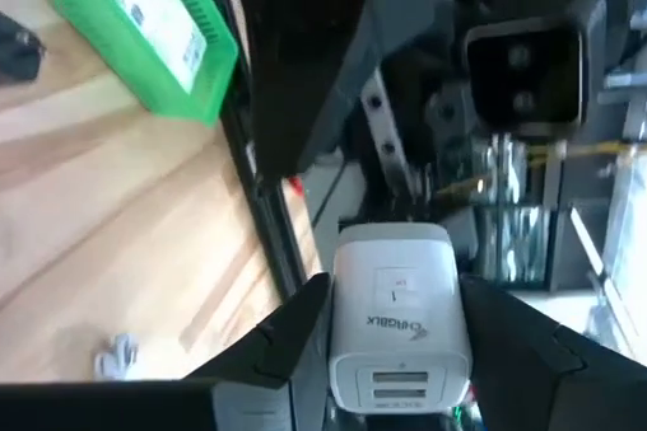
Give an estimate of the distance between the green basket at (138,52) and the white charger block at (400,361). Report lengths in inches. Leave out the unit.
13.3
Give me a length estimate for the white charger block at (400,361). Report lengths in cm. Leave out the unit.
4.4
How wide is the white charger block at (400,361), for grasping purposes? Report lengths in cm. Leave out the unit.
2.8
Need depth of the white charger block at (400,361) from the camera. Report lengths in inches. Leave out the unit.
3.4
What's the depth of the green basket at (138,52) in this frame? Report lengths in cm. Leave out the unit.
31.8
